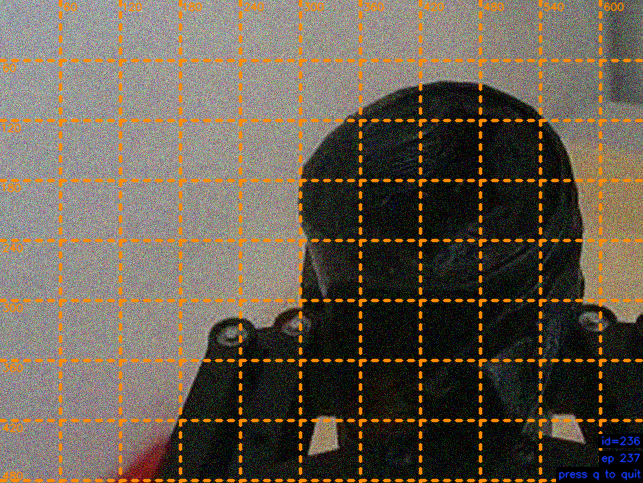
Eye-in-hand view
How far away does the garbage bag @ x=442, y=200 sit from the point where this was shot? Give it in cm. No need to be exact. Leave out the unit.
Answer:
15
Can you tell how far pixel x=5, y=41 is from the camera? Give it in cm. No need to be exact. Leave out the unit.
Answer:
38
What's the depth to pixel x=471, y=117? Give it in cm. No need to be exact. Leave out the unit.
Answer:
15
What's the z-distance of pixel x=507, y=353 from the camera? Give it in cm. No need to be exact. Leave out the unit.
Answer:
14
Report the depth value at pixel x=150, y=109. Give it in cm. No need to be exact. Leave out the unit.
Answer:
46
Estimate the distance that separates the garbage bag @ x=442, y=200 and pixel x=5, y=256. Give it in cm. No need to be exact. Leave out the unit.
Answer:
30
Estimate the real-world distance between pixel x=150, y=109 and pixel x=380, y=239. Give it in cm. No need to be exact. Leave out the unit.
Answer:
34
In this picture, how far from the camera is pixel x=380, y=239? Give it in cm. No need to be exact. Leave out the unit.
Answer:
14
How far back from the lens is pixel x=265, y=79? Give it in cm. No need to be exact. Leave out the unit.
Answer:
52
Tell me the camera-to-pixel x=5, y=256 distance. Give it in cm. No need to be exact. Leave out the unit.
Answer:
41
